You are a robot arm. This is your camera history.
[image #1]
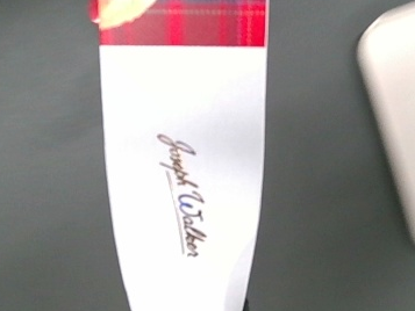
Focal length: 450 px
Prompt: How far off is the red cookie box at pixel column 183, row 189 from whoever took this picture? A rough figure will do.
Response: Depth: 11 centimetres.

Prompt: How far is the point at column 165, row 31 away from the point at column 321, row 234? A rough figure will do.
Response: Straight line: 39 centimetres.

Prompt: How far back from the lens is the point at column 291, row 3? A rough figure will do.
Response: 44 centimetres or so.

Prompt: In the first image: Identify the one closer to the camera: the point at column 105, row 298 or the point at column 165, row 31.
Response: The closer one is the point at column 165, row 31.

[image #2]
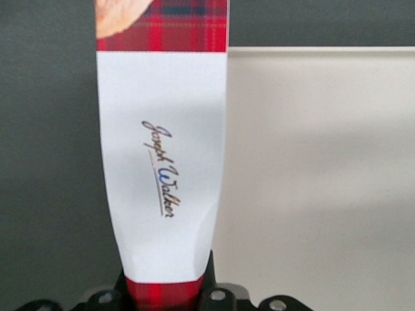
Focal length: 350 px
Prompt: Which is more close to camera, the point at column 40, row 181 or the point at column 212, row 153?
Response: The point at column 212, row 153 is closer.

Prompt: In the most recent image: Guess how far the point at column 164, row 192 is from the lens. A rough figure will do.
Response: Roughly 12 centimetres.

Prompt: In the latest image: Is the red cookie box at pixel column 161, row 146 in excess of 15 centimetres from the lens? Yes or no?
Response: no

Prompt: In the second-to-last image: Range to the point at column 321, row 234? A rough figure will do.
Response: It's roughly 46 centimetres from the lens.

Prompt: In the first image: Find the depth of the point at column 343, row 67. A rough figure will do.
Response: The point at column 343, row 67 sits about 44 centimetres away.

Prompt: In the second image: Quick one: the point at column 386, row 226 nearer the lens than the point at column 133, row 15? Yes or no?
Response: no

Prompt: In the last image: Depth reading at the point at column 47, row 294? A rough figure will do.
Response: Depth: 28 centimetres.

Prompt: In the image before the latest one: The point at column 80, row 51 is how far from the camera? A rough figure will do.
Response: 45 centimetres or so.

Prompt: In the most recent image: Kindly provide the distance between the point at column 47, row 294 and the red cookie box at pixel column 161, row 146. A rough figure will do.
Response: I'd say 24 centimetres.

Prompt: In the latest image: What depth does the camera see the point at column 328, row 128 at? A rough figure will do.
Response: It's about 27 centimetres away.

